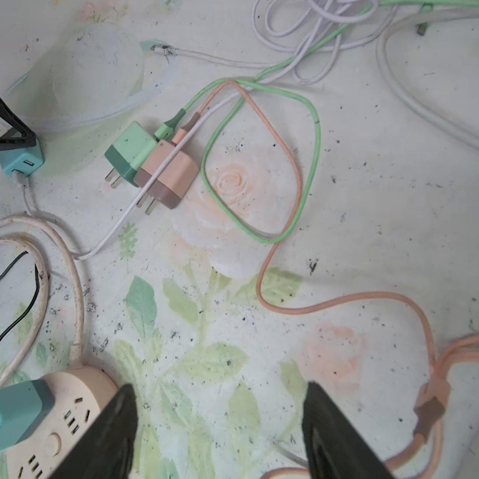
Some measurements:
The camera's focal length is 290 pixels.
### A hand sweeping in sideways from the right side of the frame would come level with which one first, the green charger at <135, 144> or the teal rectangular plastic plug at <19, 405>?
the green charger

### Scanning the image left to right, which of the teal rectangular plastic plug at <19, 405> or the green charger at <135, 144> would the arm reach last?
the green charger

